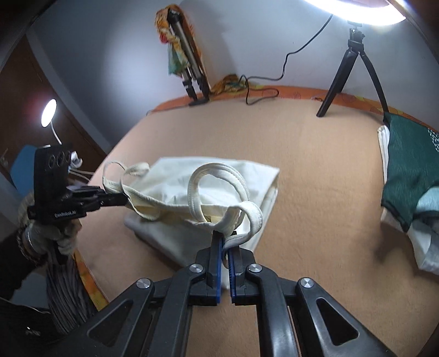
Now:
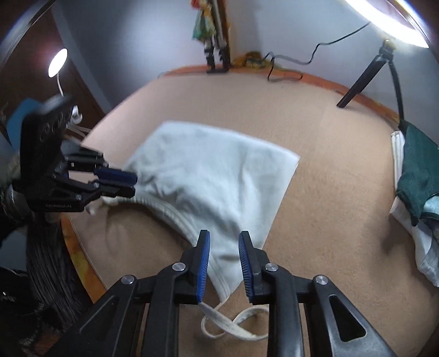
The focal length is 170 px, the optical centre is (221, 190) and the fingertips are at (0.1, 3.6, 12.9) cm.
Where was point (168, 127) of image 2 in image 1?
[162, 163]
